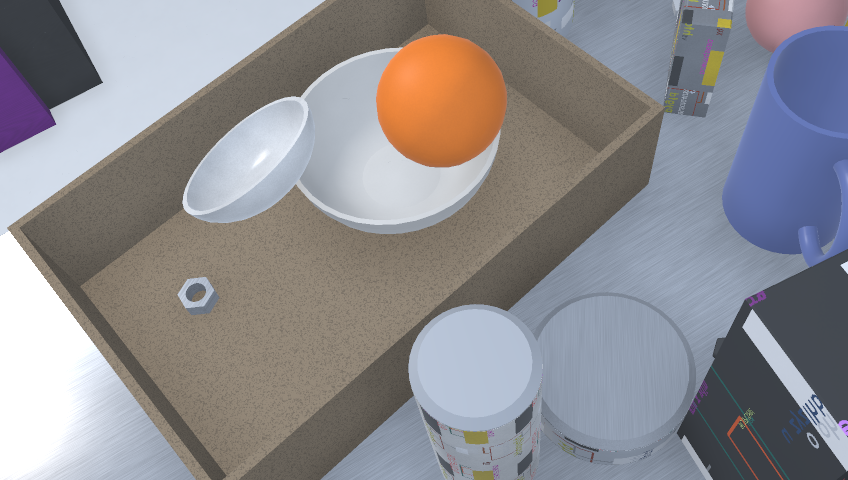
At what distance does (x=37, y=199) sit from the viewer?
175.6cm

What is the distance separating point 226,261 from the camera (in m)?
0.52

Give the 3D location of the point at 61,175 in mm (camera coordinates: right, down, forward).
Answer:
(-756, -135, 1780)

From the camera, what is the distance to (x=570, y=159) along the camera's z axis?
1.741 ft

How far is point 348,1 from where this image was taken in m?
0.53

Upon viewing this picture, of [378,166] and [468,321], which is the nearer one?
[468,321]

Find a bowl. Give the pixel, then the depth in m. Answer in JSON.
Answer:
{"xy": [252, 162], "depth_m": 0.501}

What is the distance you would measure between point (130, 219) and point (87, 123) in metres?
1.45

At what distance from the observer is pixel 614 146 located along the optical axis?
0.45 metres

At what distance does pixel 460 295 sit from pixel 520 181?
5.05 inches

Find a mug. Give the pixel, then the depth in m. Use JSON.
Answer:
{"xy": [796, 154], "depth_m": 0.414}

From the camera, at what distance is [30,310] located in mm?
523

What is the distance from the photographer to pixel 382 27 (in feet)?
1.86

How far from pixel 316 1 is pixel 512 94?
4.884 ft

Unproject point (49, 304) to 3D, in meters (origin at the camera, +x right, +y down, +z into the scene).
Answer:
(-0.230, 0.040, 0.524)

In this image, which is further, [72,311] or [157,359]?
[157,359]

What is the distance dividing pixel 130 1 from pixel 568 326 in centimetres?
185.1

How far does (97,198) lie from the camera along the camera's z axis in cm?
48.8

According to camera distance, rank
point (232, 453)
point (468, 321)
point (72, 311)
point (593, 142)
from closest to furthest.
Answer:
point (468, 321), point (72, 311), point (232, 453), point (593, 142)
